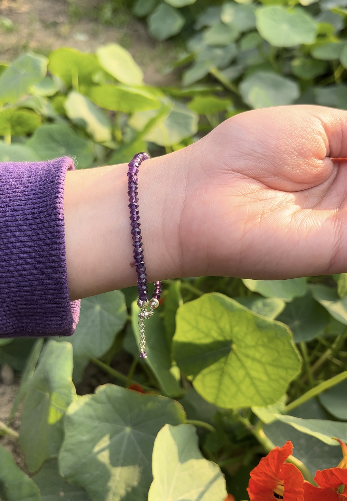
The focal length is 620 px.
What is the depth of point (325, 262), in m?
0.281
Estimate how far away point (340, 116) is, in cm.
30.3
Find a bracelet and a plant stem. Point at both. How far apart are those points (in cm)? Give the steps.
Bracelet: pixel (139, 253), depth ≈ 29.1 cm
Plant stem: pixel (201, 424), depth ≈ 33.0 cm
Offset in the image plane ≈ 9.6 cm
Depth offset = 33.0 - 29.1 = 3.9 cm
Total distance = sqrt(offset in the image plane^2 + depth offset^2) = sqrt(9.6^2 + 3.9^2) = 10.4 cm
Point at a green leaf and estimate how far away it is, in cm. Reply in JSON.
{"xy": [47, 403], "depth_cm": 31.5}
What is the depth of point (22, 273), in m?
0.284
